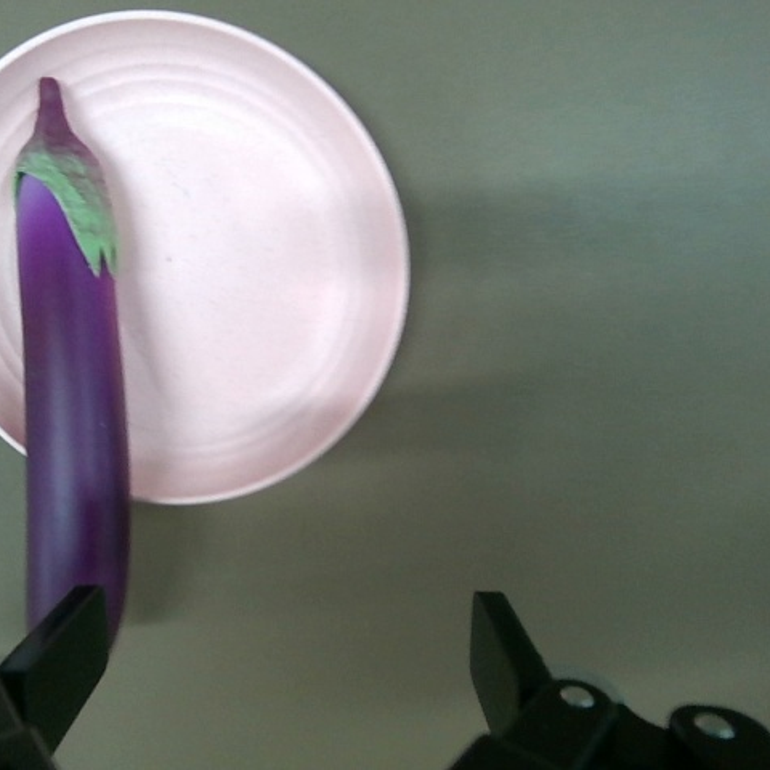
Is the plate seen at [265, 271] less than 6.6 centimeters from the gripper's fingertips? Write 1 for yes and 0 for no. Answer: 0
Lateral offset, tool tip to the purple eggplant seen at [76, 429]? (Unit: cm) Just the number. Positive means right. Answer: -8.5
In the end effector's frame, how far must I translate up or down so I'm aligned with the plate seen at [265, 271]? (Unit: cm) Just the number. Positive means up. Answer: 10.5
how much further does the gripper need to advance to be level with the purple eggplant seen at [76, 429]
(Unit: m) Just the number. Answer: 0.073
